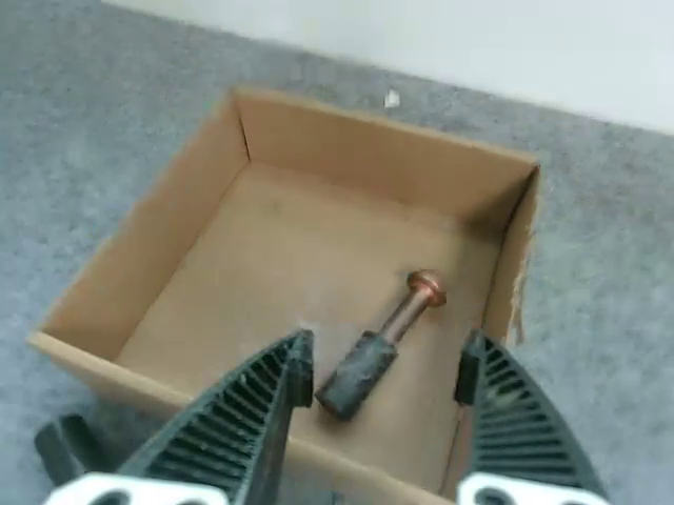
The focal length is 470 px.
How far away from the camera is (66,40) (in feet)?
1.191

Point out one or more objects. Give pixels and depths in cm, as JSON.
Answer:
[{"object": "cardboard box", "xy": [369, 138], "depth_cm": 23.4}]

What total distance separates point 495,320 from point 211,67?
267 mm

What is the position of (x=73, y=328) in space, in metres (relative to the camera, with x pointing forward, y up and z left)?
(0.182, -0.029, 0.106)

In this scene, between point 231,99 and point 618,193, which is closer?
point 231,99

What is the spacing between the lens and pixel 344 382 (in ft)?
0.632

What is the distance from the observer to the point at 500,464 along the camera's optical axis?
0.080 metres

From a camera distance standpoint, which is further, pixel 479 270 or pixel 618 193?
pixel 618 193

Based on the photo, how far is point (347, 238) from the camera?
0.250m

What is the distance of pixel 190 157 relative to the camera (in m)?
0.222

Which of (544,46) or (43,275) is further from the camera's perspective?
(544,46)

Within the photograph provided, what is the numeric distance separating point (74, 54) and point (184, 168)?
0.213 meters

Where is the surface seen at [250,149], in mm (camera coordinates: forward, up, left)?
(267, 58, 56)

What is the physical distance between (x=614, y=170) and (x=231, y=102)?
21.7 cm

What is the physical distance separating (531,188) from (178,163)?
0.522ft

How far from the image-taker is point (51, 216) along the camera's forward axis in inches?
10.39

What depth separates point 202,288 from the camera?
233 millimetres

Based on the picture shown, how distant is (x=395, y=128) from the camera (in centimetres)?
22.2
